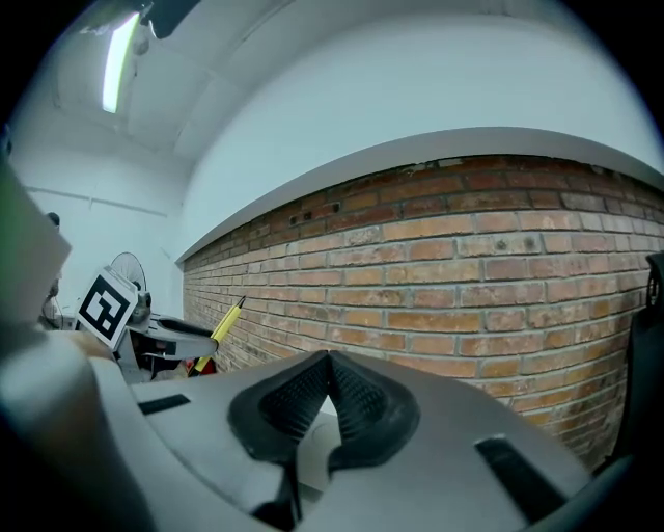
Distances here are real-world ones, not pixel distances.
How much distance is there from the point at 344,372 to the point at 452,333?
0.353 metres

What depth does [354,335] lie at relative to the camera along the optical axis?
42.1 centimetres

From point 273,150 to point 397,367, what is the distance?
0.692 metres

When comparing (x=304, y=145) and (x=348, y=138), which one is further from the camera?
(x=304, y=145)

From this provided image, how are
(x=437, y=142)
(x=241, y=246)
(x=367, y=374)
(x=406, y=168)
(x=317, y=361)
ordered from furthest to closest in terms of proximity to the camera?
1. (x=241, y=246)
2. (x=406, y=168)
3. (x=437, y=142)
4. (x=317, y=361)
5. (x=367, y=374)

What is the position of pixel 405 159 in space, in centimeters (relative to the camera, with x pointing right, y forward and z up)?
(17.9, 32.3, 26.7)

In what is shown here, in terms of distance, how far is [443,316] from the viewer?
1.023 feet

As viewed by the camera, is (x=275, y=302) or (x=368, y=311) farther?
(x=275, y=302)

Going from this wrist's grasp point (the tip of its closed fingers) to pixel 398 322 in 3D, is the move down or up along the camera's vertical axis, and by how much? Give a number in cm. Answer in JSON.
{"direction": "down", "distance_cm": 8.5}

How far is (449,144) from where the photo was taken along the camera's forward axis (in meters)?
0.248

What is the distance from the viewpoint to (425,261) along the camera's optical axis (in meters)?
0.346

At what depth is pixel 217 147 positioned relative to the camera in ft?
3.226

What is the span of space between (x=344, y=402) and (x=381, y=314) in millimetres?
332

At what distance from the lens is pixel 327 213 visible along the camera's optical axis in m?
0.510

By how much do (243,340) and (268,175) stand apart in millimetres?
780

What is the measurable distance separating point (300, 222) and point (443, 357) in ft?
1.991

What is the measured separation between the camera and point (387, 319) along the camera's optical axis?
38.0 centimetres

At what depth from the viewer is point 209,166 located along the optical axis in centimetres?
101.1

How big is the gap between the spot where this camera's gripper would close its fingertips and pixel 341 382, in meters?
0.031

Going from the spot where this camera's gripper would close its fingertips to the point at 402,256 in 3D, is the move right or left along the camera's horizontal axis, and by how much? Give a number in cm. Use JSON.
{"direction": "right", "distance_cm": 18.2}

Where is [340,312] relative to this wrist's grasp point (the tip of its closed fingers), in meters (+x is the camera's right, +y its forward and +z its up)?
(0.030, 0.343, -0.079)

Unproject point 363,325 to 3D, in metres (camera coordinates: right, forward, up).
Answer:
(0.084, 0.410, -0.160)

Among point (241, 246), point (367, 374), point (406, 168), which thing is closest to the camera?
point (367, 374)

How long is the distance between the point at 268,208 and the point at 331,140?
36.2 cm

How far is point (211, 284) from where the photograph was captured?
1021 millimetres

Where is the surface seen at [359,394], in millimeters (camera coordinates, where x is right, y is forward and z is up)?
(14, 71, -69)

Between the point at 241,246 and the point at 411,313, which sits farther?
the point at 241,246
